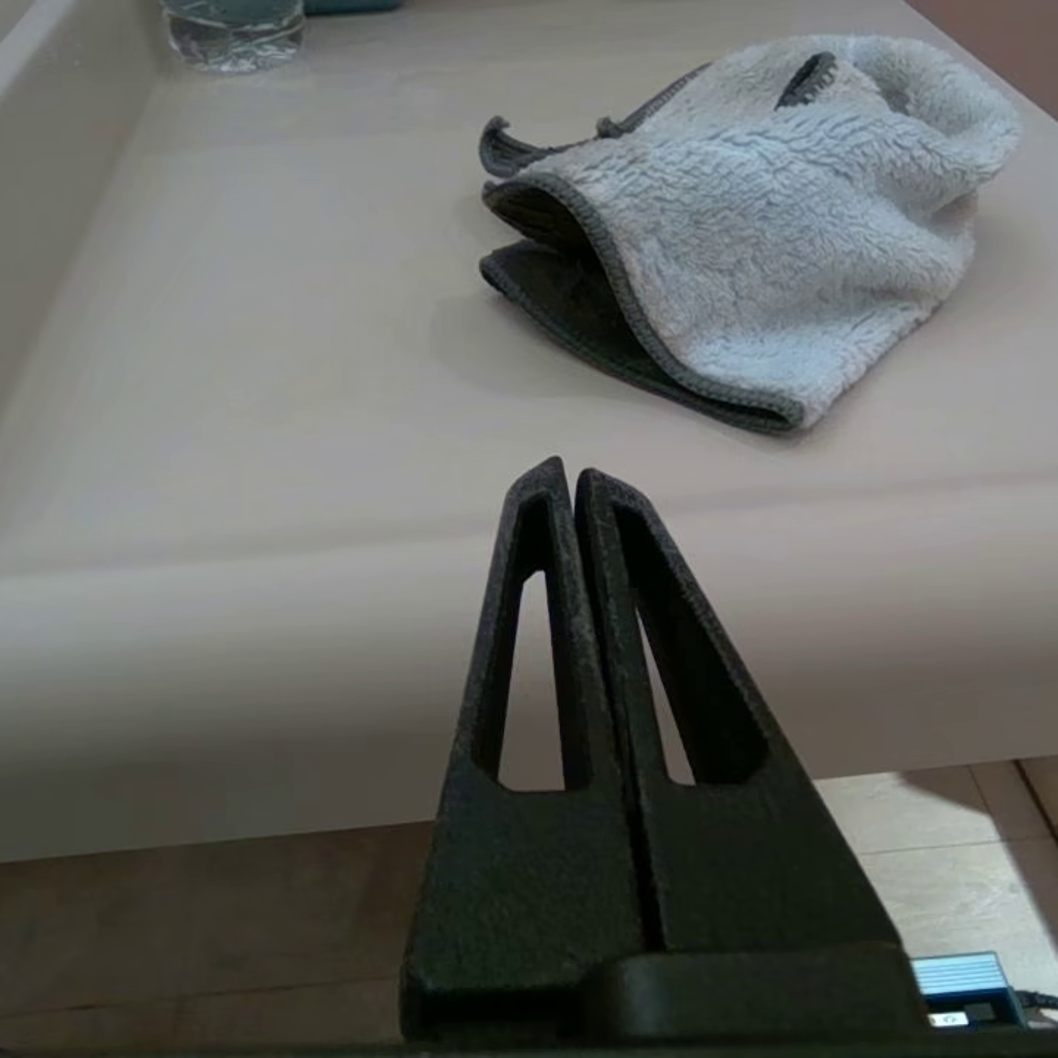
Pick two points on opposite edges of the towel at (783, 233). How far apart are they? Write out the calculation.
Real span ≈ 12.8 cm
Endpoints: (524, 237), (971, 231)
Span in pixels = √((971 - 524)² + (237 - 231)²) = 447 px
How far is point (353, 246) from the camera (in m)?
0.325
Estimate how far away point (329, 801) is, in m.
0.228
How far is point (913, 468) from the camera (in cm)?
23.3
